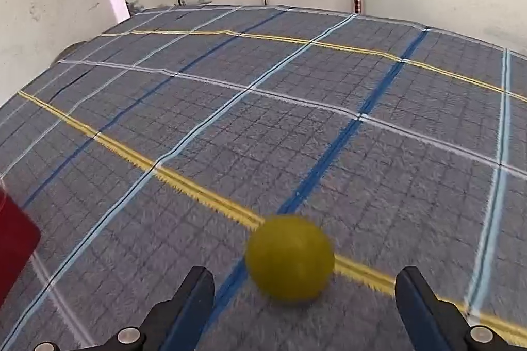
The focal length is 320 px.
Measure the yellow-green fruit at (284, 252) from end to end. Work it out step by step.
True size ≈ 3.6 cm
Edges: (259, 227), (321, 290)
Apparent size = √((321 − 259)² + (290 − 227)²) = 88 px
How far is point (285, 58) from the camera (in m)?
0.300
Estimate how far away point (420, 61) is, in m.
0.281
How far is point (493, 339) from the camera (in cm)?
6.6
